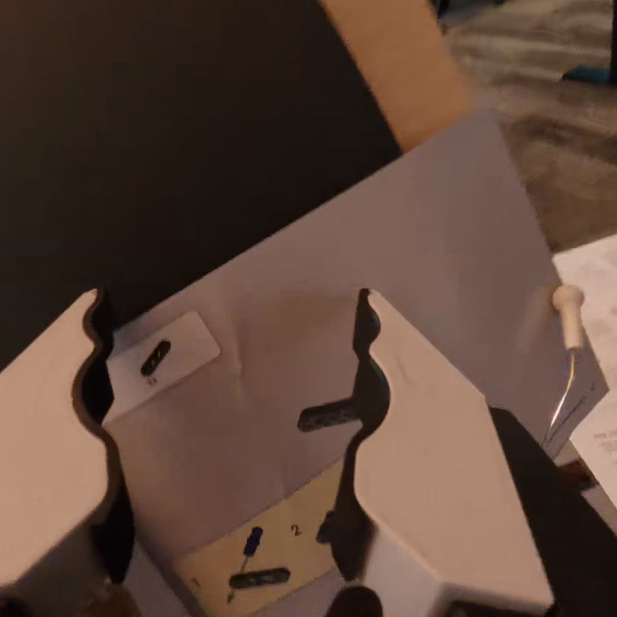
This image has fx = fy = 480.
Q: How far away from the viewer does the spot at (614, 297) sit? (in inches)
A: It's 17.1 in away.
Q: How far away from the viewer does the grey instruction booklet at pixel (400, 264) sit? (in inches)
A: It's 6.6 in away.
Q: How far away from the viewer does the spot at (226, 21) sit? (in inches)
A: It's 6.1 in away.
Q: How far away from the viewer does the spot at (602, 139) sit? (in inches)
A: It's 75.8 in away.
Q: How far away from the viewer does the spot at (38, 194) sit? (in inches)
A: It's 5.5 in away.
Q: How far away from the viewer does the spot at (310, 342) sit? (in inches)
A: It's 6.1 in away.
